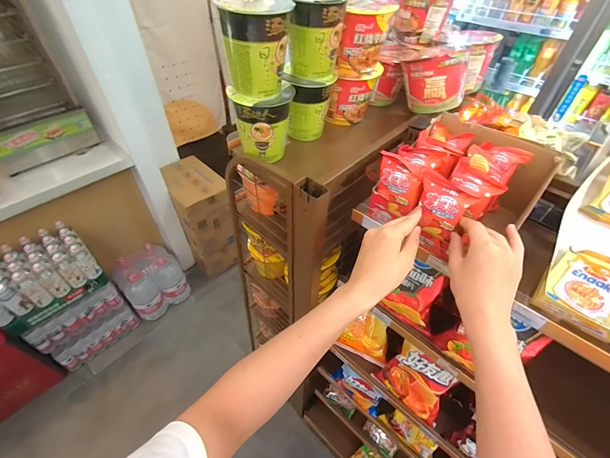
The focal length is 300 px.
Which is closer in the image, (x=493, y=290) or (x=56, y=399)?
(x=493, y=290)

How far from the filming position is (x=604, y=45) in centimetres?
143.4

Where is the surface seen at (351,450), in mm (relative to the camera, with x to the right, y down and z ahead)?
(194, 936, 1288)

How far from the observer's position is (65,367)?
5.010 ft

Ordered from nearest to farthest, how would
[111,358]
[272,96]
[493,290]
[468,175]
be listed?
[493,290] < [468,175] < [272,96] < [111,358]

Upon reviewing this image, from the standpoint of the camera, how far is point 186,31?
155.3cm

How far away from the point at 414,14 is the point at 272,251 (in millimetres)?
653

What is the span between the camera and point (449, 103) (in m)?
0.625

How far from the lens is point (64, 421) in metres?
1.460

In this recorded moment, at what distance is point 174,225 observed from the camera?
1.756 metres

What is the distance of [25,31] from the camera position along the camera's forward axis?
47.85 inches

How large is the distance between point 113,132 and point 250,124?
1.150 metres

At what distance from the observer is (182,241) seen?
1854 millimetres

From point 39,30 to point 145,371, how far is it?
5.283ft

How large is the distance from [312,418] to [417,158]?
4.346 ft

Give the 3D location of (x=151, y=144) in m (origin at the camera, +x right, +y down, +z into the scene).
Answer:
(-0.768, -0.423, 1.522)

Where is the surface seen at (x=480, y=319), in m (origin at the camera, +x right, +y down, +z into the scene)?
(0.195, 0.101, 0.339)

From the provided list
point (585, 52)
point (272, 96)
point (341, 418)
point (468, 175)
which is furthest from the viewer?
point (585, 52)

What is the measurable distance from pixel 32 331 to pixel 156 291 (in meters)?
0.526

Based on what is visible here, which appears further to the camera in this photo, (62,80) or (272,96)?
(62,80)

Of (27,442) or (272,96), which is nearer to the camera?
(272,96)

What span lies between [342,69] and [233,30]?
251mm

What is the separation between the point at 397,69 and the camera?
681 millimetres
